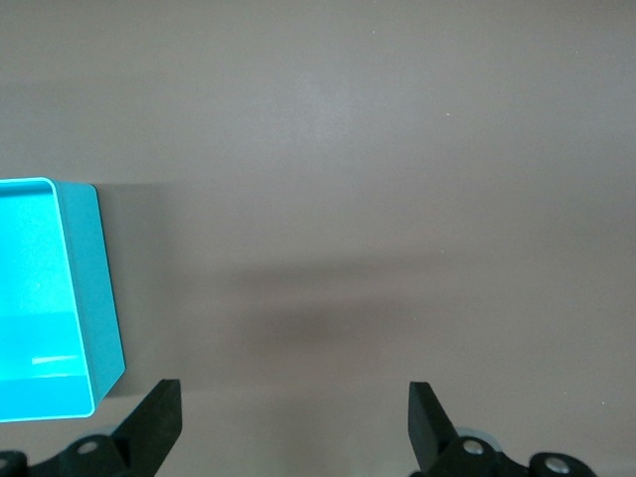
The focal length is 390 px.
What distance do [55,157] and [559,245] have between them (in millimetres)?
758

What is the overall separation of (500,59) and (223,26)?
0.39m

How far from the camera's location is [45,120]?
0.55 metres

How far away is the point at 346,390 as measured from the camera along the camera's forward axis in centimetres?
61.9

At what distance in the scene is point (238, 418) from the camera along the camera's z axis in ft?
2.06

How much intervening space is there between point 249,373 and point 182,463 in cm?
20.5

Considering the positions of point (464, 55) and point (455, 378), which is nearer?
point (464, 55)

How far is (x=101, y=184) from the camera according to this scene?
56.1 cm

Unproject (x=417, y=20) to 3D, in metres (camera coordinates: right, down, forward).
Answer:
(0.132, -0.303, 0.521)

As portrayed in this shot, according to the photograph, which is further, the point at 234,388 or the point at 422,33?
the point at 234,388

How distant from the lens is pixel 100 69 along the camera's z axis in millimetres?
533

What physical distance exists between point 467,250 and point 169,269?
17.79 inches

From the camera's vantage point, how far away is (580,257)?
0.58 meters

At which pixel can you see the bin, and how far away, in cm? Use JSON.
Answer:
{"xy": [99, 288], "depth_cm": 55.0}

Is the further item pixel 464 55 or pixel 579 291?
pixel 579 291

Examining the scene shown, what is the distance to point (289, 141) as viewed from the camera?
0.55 metres

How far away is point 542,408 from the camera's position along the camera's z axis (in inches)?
24.61

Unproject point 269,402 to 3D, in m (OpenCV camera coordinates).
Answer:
(-0.083, 0.260, 0.623)
